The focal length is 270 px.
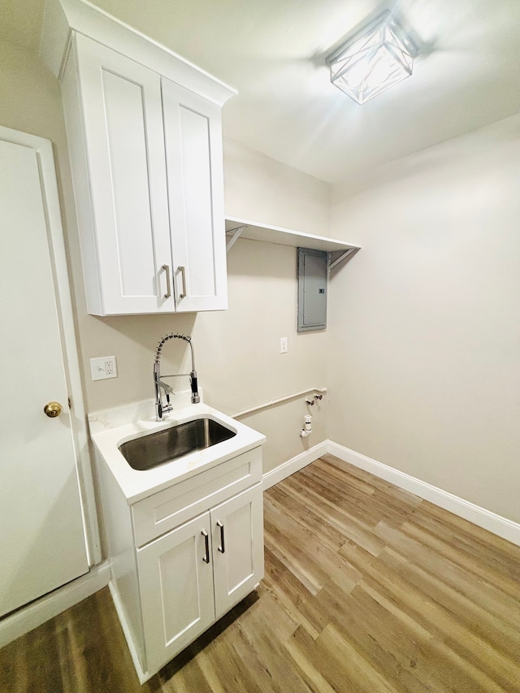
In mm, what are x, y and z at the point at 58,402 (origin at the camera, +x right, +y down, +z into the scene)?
(-946, 264, 1286)

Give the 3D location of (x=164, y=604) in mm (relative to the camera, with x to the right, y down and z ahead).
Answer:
(-371, 1002, 1063)

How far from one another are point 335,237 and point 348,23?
1512 mm

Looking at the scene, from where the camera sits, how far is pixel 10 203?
111 centimetres

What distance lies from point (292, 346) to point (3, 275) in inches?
71.4

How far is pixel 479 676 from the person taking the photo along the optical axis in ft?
3.65

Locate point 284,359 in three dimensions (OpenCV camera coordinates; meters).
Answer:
(0.21, 0.11, 2.27)

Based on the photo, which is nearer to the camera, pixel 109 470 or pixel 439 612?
pixel 109 470

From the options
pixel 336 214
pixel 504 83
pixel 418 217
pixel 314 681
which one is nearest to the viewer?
pixel 314 681

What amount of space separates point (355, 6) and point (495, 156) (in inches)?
49.0

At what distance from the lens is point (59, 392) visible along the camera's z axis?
1287 mm

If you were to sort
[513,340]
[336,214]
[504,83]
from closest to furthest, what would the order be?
[504,83]
[513,340]
[336,214]

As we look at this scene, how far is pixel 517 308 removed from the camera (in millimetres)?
1623

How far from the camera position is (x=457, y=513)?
1.95 metres

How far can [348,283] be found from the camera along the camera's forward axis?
243cm

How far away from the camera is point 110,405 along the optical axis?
1427 millimetres

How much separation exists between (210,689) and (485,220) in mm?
2713

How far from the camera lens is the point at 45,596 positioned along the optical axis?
4.43 ft

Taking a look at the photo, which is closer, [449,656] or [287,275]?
[449,656]

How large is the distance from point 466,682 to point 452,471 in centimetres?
112

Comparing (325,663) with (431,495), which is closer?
(325,663)

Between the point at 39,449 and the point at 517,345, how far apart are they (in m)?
2.64

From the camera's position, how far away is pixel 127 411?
1.46 meters
